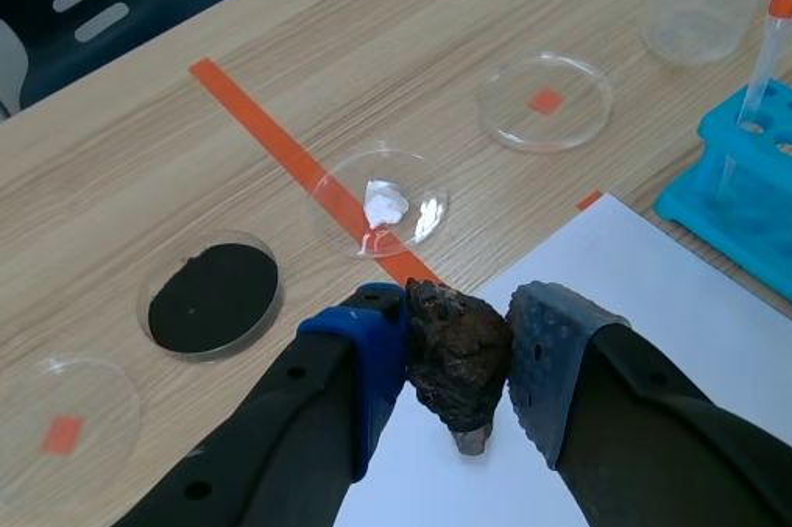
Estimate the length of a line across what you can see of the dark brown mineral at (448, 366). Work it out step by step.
Real size: about 2.5 cm
Edge pixels: (407, 367), (510, 365)
Apparent size = sqrt((510 - 407)^2 + (367 - 365)^2) = 103 px
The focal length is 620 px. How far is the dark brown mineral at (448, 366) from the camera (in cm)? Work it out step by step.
Depth = focal length * real size / apparent size = 620 * 2.5 / 103 = 15.0 cm
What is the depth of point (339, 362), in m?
0.108
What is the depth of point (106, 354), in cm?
36.2
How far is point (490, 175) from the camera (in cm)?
39.7
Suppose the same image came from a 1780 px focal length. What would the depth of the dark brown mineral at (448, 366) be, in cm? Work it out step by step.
Depth = focal length * real size / apparent size = 1780 * 2.5 / 103 = 43.2 cm
